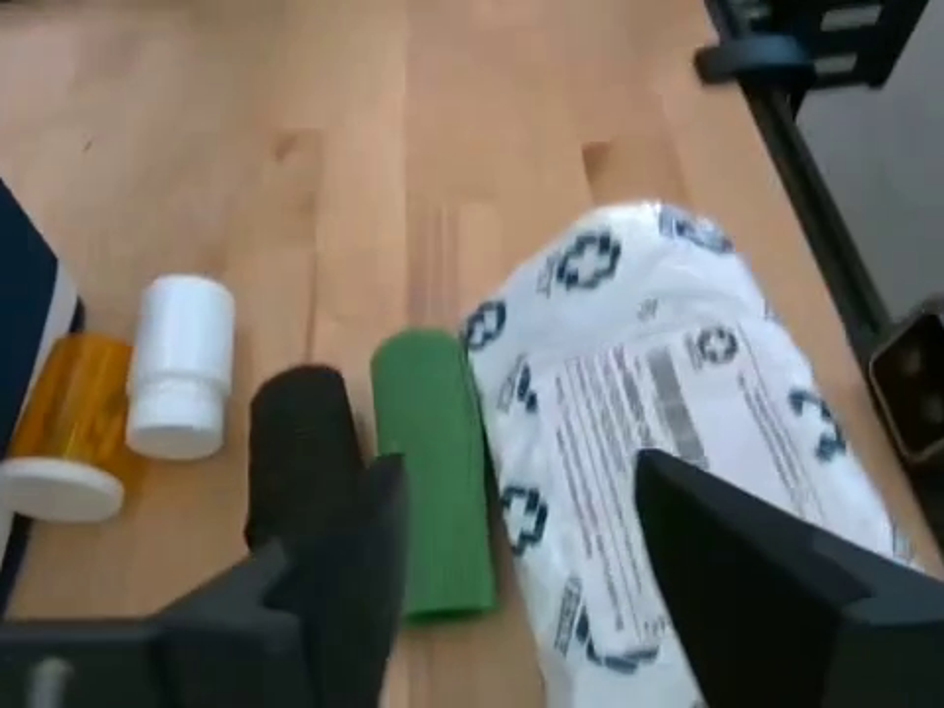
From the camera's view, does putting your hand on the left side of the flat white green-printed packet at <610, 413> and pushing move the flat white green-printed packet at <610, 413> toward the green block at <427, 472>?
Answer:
no
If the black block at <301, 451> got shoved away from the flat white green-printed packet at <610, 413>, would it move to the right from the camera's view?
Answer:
no
